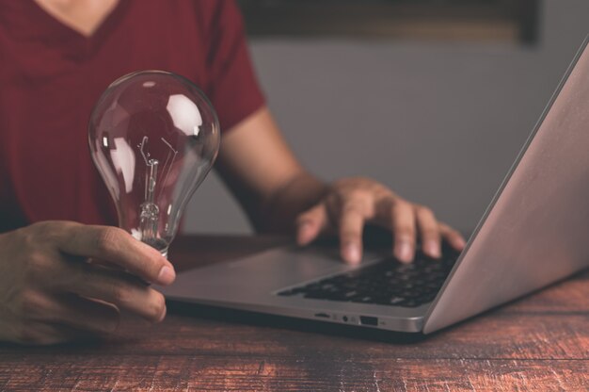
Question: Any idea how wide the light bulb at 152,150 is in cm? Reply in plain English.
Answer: My estimate is 6.3 cm.

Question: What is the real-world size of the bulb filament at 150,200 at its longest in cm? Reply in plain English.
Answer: around 5.5 cm

